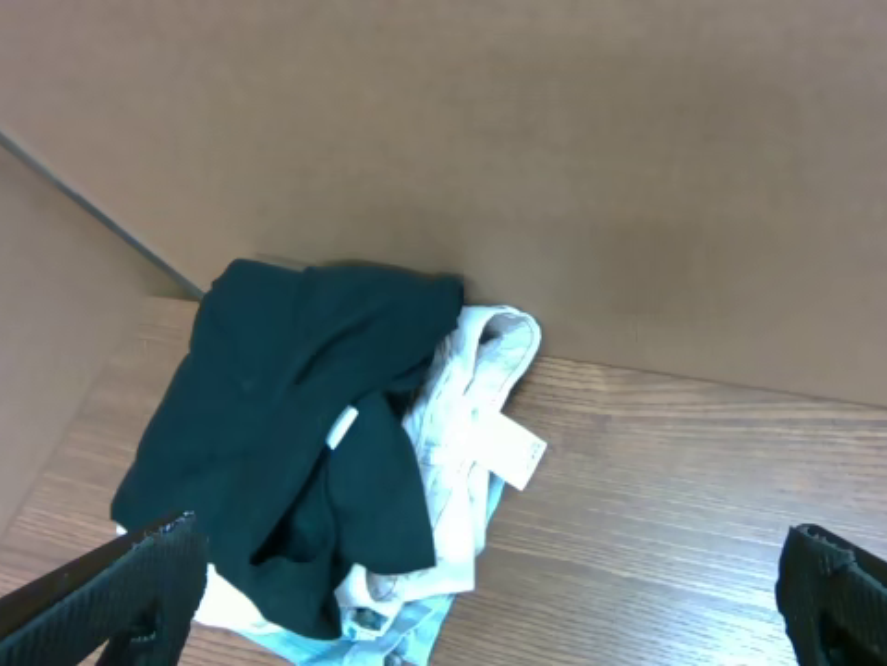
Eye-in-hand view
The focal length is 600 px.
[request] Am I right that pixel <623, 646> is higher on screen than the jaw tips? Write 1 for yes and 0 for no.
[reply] 0
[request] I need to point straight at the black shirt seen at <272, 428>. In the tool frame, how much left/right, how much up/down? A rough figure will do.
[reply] 14cm to the left / 14cm down
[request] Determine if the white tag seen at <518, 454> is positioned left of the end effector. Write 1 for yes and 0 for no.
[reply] 0
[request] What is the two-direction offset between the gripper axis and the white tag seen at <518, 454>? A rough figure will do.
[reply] 2cm to the right / 19cm down
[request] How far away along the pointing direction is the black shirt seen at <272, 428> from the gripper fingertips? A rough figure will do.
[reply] 23cm
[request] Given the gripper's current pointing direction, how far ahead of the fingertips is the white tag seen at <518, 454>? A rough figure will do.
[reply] 27cm
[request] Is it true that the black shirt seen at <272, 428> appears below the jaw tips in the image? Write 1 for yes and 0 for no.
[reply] 0
